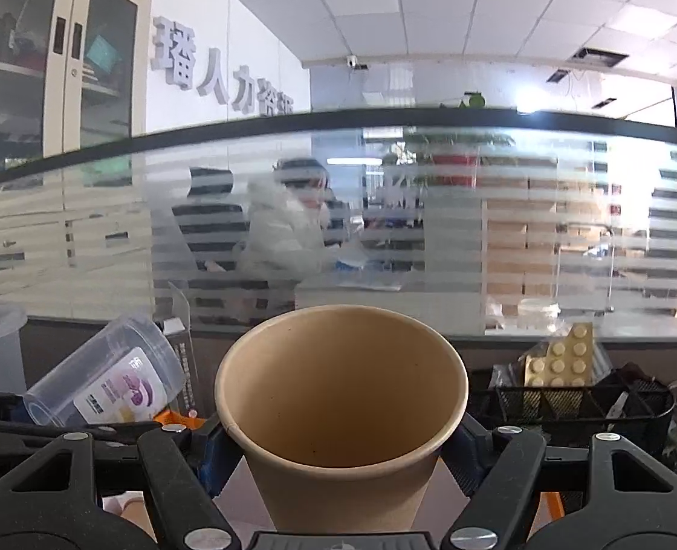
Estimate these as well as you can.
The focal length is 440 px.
Q1. Which one is farther, camera-wise: pixel 225,20 or pixel 38,211?
A1. Pixel 225,20.

Q2. Which is at a greater distance from the camera, pixel 258,350 or pixel 173,97?
A2. Pixel 173,97.

Q3. What's the as-the-crow-flies distance from pixel 201,445 to pixel 258,350?
A3. 0.039 m.

Q4. Need the camera-distance difference: pixel 206,152 minus pixel 201,445.
A4. 0.344 m.

Q5. Based on this photo, what's the distance between pixel 206,152 and pixel 587,201?
A5. 0.377 m.

